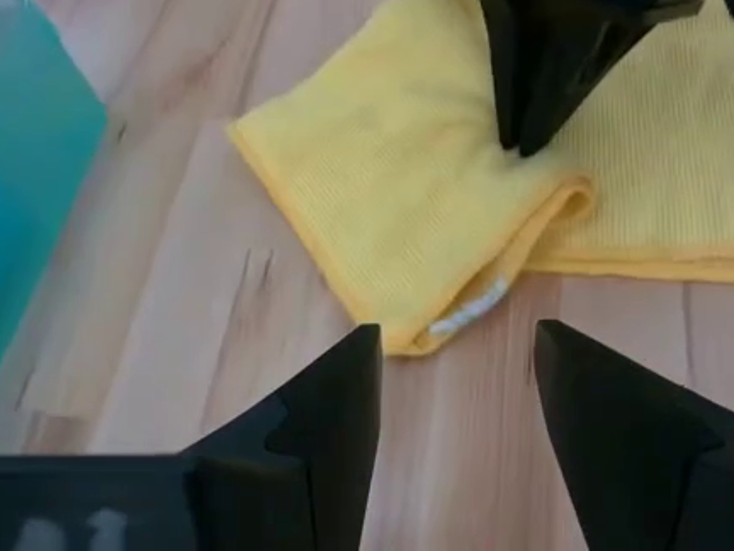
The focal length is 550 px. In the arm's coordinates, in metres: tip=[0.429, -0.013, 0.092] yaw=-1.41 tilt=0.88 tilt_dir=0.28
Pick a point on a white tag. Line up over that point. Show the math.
White tag: at (474, 312)
Spot straight below the gripper: (473, 438)
Offset right in the picture ≈ 0.004 m
Offset up in the picture ≈ 0.043 m
Picture right, in the arm's axes = (cos(yaw), sin(yaw)) = (cos(-1.41), sin(-1.41)) = (0.160, -0.987)
Picture up, in the arm's axes = (-sin(yaw), cos(yaw)) = (0.987, 0.160)
Move = offset right · picture right + offset up · picture up = 0.004 · (0.160, -0.987) + 0.043 · (0.987, 0.160) = (0.043, 0.003) m
New position = tip + move = (0.429, -0.013) + (0.043, 0.003) = (0.472, -0.010) m
Length of the move = √(0.043² + 0.003²) = 0.043 m
Lined up before the move (within 0.02 m)? 0.043 ≥ 0.02, so no
